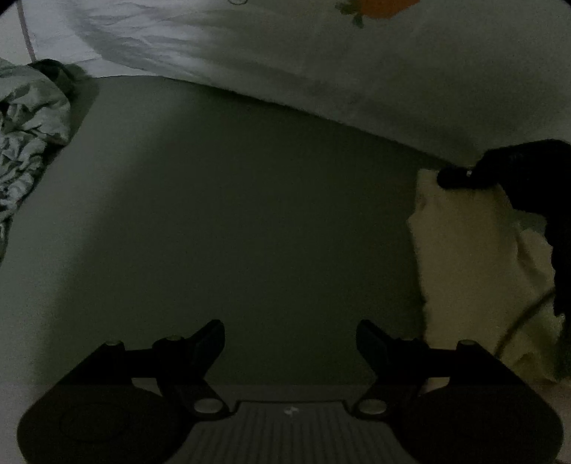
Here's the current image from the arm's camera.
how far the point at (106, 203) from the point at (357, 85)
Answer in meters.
About 0.282 meters, straight-line.
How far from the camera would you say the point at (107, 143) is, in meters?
It's roughly 0.281 meters from the lens.
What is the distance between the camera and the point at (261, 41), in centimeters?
26.1 centimeters from the camera.
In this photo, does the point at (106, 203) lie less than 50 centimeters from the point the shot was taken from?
Yes
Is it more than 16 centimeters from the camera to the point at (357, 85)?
Yes
